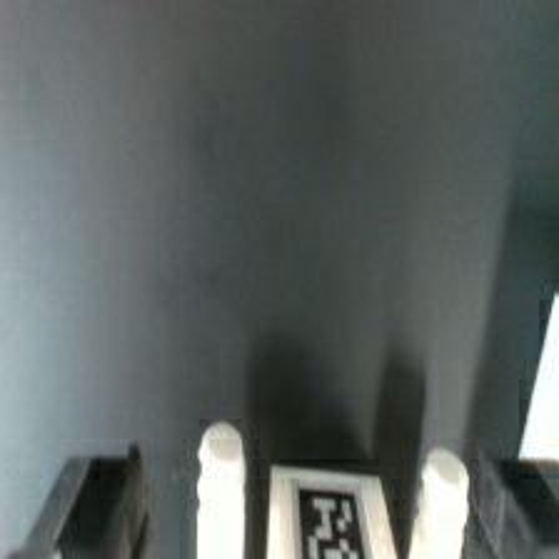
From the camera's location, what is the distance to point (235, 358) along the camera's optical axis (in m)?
0.132

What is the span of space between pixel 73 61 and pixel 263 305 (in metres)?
0.067

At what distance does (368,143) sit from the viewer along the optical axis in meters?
0.117

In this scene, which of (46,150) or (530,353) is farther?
(530,353)

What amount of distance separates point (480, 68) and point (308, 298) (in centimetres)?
6.3

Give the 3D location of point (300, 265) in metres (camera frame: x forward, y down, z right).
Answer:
(0.125, -0.002, 0.005)

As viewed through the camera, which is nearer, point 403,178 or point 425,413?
point 403,178

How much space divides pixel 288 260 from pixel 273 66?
34 mm

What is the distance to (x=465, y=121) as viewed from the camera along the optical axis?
0.116 metres

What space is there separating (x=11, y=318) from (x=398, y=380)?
5.02 inches

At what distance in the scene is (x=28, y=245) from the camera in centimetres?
12.1

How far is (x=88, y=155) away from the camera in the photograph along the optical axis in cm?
11.5

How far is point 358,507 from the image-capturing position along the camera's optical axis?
0.411 feet

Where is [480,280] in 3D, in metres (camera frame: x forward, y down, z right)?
(0.129, 0.001, 0.064)

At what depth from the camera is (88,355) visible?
0.130 meters

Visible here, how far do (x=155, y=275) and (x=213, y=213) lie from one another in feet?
0.072

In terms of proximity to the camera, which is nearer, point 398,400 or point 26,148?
point 26,148

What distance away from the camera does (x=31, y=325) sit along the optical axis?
0.417ft

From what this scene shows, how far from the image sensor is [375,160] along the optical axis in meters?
0.118

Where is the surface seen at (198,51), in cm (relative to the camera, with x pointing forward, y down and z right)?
(10.9, -3.5, -2.3)
